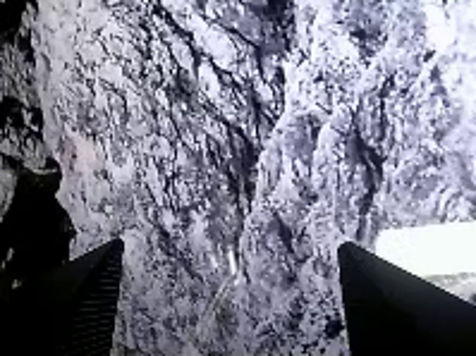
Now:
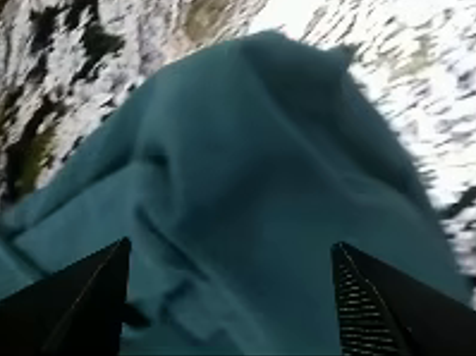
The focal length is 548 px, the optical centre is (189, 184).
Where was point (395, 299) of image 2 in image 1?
on the gripper
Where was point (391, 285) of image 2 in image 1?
on the gripper
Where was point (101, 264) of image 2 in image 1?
on the gripper
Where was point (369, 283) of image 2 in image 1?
on the gripper
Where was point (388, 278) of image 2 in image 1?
on the gripper
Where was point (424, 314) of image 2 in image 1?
on the gripper
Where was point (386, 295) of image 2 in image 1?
on the gripper
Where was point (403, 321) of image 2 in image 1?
on the gripper
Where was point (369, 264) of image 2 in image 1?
on the gripper
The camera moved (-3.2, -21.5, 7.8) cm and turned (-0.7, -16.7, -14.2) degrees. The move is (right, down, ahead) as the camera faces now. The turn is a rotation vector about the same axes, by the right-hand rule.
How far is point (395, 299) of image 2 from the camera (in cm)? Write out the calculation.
Same point in image 1: it moves with the camera, so can't triangulate
Estimated depth ≈ 13.7 cm
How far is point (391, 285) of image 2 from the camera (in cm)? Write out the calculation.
Same point in image 1: it moves with the camera, so can't triangulate
Estimated depth ≈ 14.1 cm
